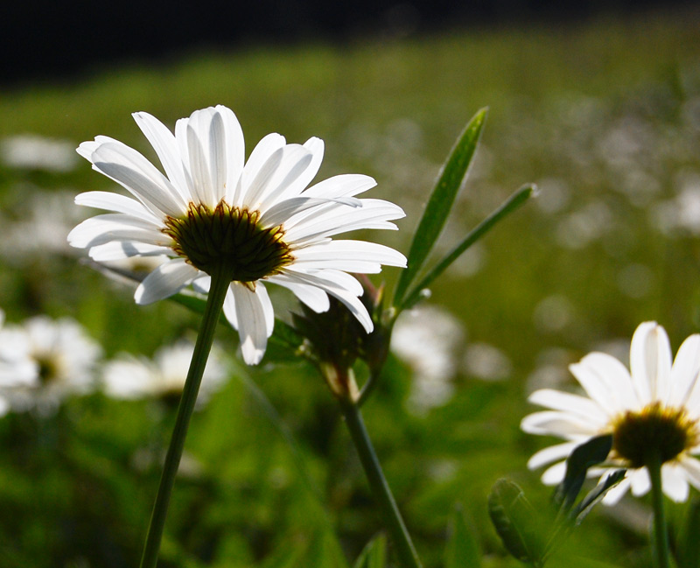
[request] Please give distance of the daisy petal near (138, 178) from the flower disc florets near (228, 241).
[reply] It comes to 0.019 meters.
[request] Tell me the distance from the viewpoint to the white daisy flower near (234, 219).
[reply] I'd estimate 0.189 meters.
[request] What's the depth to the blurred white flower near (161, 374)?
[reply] I'd say 0.387 meters.
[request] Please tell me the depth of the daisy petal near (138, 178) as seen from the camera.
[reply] 0.175 meters from the camera.
